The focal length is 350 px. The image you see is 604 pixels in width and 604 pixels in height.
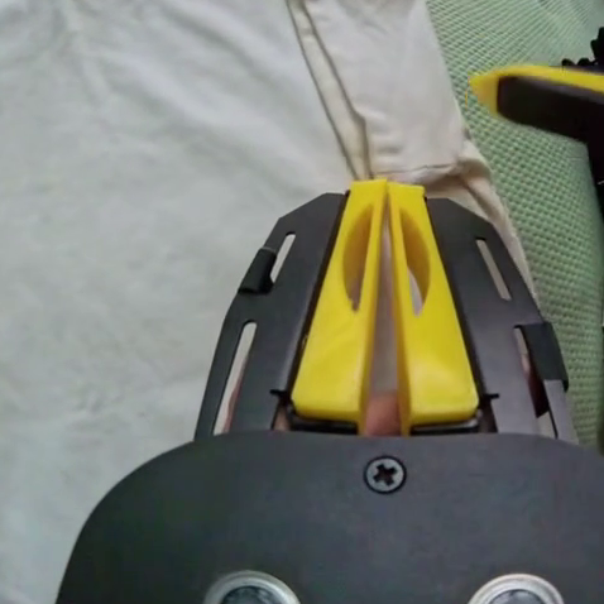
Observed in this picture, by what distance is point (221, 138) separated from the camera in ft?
0.624

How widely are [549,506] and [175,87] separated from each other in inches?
9.41

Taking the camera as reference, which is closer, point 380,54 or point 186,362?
point 186,362

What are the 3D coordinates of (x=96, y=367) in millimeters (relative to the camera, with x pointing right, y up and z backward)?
(-104, -37, -171)

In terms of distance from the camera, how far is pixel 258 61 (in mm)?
197

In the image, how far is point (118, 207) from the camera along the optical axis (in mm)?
175

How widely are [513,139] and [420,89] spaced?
0.359 ft

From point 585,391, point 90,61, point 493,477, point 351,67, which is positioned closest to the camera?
point 493,477

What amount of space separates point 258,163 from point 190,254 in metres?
0.064

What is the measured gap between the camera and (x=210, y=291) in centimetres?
18.8

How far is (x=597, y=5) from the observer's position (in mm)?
437

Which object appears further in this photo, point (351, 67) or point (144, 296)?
point (351, 67)

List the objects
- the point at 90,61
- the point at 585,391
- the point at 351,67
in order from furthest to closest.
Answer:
the point at 585,391, the point at 351,67, the point at 90,61

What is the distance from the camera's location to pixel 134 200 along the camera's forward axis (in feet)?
0.581

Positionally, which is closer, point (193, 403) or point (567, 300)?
point (193, 403)

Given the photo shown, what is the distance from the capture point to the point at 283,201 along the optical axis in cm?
19.9

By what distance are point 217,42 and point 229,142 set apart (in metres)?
0.074

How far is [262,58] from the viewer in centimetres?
19.7

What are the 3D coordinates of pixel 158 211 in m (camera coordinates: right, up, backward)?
(-0.078, 0.043, -0.181)

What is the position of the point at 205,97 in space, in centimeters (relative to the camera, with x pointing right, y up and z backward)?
(-6.4, 11.6, -18.8)

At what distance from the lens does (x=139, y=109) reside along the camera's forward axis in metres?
0.177

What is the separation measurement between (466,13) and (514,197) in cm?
22.2
